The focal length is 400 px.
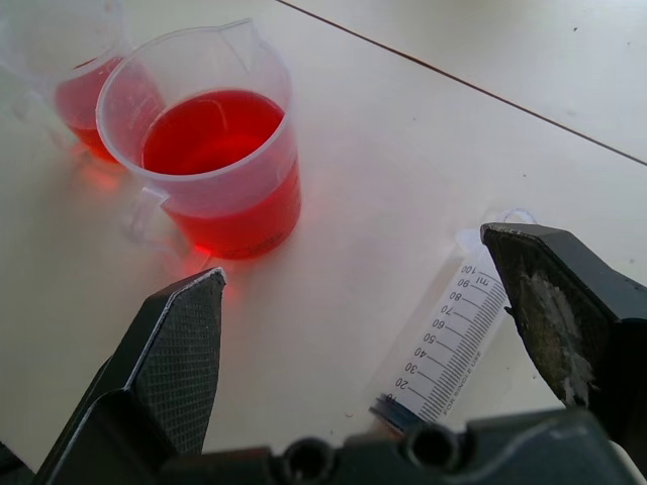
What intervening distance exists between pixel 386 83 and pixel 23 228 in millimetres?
270

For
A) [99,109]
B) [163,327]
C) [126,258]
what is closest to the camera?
[163,327]

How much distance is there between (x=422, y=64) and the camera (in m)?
0.319

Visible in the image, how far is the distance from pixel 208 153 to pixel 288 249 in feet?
0.241

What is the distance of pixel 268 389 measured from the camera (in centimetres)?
21.7

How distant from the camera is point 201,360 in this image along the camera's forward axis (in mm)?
82

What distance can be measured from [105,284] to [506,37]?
0.356m

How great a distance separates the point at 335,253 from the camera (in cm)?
24.9

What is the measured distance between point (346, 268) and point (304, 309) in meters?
0.036

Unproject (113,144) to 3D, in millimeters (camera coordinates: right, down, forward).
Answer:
(-89, -42, 174)

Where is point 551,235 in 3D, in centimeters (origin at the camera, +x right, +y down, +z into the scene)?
(4.5, -0.1, 7.7)

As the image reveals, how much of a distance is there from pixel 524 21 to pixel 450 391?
0.313m

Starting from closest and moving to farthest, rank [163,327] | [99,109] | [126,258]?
[163,327], [99,109], [126,258]

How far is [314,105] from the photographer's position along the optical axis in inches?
11.54

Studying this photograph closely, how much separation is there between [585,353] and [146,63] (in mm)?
207

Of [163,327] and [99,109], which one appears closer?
[163,327]

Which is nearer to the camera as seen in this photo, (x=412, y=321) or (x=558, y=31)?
(x=412, y=321)

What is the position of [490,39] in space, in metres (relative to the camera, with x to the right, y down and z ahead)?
(0.142, -0.167, 0.328)

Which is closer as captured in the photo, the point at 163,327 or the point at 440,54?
the point at 163,327

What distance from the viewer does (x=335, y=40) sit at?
321 mm

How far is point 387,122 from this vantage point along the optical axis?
29.1cm

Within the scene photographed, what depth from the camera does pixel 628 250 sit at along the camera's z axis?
25.7 cm

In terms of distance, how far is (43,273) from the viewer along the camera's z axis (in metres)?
0.241
